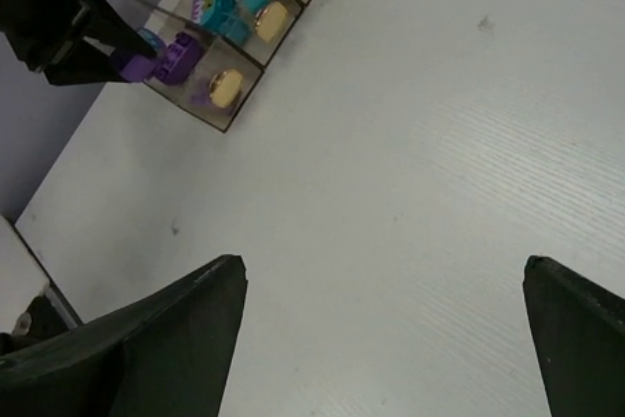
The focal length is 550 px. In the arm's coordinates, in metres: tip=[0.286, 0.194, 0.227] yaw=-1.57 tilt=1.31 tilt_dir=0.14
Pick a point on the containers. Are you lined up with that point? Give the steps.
Containers: at (242, 15)
Where the gripper would land if lowered straight down: (557, 361)
Gap right in the image ~ -0.243 m
Gap up in the image ~ 0.325 m
Image right, in the arm's axes = (cos(yaw), sin(yaw)) = (cos(-1.57), sin(-1.57)) = (0.001, -1.000)
Image up, in the arm's axes = (-sin(yaw), cos(yaw)) = (1.000, 0.001)
Move = gap right * image right + gap up * image up = -0.243 * (0.001, -1.000) + 0.325 * (1.000, 0.001) = (0.325, 0.243) m
Target = tip + move = (0.286, 0.194) + (0.325, 0.243) = (0.611, 0.437) m
Distance to move = sqrt(0.325**2 + 0.243**2) = 0.406 m
Lined up (within 0.02 m)? 0.406 >= 0.02, so no
